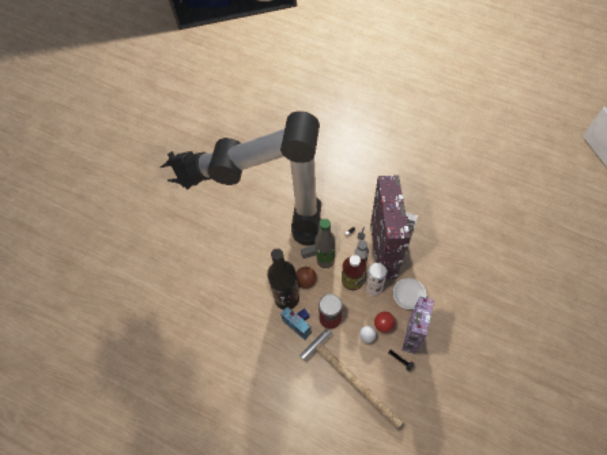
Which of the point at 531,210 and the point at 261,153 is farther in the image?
the point at 531,210

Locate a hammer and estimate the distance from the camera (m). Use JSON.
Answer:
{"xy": [349, 375], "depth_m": 1.237}

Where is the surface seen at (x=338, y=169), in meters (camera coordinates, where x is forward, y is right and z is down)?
(1.622, 0.125, -0.204)

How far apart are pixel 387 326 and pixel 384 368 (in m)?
0.120

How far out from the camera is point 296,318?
4.197ft

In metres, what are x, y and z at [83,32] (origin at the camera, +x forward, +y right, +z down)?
(2.033, -0.904, -0.808)

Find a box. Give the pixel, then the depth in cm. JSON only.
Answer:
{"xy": [418, 324], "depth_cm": 113.3}

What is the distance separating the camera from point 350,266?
1.294m

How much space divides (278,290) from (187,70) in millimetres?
1105

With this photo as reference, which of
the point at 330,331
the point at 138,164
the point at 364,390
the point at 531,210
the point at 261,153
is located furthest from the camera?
the point at 138,164

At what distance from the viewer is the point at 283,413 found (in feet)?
4.012

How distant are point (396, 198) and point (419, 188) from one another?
1.223 feet

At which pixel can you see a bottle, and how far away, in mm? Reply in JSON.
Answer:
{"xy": [353, 273], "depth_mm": 1298}

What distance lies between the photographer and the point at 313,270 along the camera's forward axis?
137.8 cm

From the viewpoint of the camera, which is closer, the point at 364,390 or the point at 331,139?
the point at 364,390

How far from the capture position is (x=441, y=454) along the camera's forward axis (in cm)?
114.4

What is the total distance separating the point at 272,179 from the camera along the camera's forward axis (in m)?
1.614

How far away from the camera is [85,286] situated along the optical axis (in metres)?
1.445

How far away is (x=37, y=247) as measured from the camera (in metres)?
1.523

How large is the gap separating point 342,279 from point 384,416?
0.408 meters
